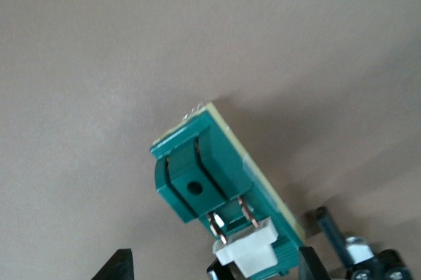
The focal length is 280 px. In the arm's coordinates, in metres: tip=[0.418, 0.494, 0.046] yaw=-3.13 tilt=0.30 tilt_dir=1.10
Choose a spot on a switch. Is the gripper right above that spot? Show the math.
Switch: at (219, 178)
Going straight down, the gripper lands at: (217, 248)
Gap right in the picture ≈ 0.004 m
Gap up in the picture ≈ 0.049 m
Picture right, in the arm's axes = (cos(yaw), sin(yaw)) = (cos(-3.13), sin(-3.13)) = (-1.000, -0.012)
Picture up, in the arm's axes = (-sin(yaw), cos(yaw)) = (0.012, -1.000)
Move = gap right × picture right + gap up × picture up = 0.004 × (-1.000, -0.012) + 0.049 × (0.012, -1.000) = (-0.003, -0.049) m
Target = tip + move = (0.418, 0.494) + (-0.003, -0.049) = (0.415, 0.445) m
Distance to move = √((-0.003)² + (-0.049)²) = 0.049 m
Lined up (within 0.02 m)? 0.049 ≥ 0.02, so no
